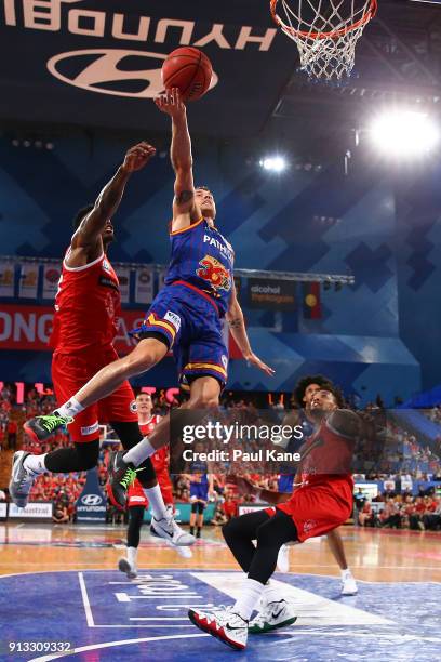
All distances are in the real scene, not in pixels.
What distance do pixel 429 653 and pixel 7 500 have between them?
51.1 feet

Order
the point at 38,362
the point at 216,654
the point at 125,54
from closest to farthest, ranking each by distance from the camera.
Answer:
1. the point at 216,654
2. the point at 125,54
3. the point at 38,362

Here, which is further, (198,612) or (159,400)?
(159,400)

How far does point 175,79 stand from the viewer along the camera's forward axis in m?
4.95

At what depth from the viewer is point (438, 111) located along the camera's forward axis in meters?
21.3

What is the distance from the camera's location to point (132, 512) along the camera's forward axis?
25.8 ft

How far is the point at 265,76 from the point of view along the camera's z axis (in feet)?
52.4

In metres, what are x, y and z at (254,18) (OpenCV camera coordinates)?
(0.64, -5.82, 12.96)

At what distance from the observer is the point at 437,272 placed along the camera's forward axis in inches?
1060

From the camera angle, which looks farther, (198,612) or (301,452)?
(301,452)

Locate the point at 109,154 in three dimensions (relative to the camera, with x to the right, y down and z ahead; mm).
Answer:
(-3962, -6320, 24844)

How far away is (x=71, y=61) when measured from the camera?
51.4 ft

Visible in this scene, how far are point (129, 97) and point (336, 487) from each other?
15678mm

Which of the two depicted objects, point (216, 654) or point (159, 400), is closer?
point (216, 654)

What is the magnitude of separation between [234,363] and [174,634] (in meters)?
19.2

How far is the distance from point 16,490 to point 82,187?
20.7m

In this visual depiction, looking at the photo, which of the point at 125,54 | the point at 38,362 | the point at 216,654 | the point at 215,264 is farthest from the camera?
the point at 38,362

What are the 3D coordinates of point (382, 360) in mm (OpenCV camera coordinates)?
(5805, 1068, 24953)

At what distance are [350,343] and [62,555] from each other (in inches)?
659

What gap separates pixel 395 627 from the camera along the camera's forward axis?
5.08m

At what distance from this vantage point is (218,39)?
549 inches

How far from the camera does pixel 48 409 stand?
21.5 m

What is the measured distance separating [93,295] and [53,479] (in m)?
14.3
